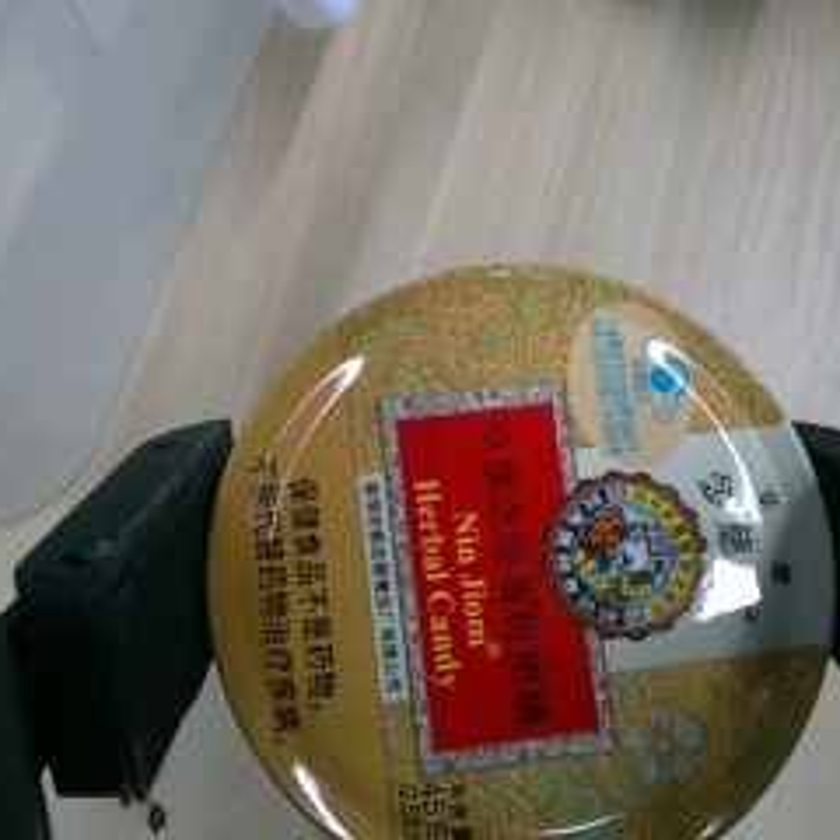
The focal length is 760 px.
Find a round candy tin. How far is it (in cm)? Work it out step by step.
Position in the image: (519, 568)
Opposite edges: (211, 551), (827, 551)
Size in pixels = 827 − 211 = 616 px
Physical size ≈ 6.7 cm
Distance from the camera = focal length × physical size / size in pixels = 760 × 6.7 / 616 = 8.3 cm
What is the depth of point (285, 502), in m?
0.082
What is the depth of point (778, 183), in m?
0.213
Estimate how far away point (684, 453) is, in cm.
8.3
